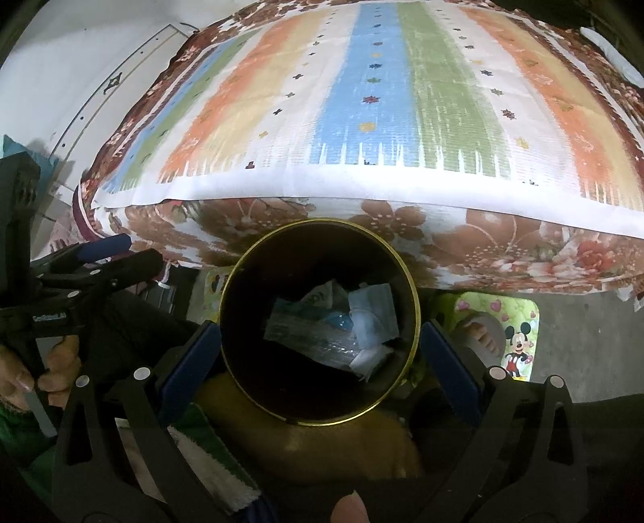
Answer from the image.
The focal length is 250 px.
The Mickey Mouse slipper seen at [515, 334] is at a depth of 37.0 cm.
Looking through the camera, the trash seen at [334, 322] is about 36.3 cm away.
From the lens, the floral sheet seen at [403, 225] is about 27.6 cm away.
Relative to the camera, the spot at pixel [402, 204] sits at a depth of 25.1 cm.
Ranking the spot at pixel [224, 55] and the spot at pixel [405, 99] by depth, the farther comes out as the spot at pixel [224, 55].
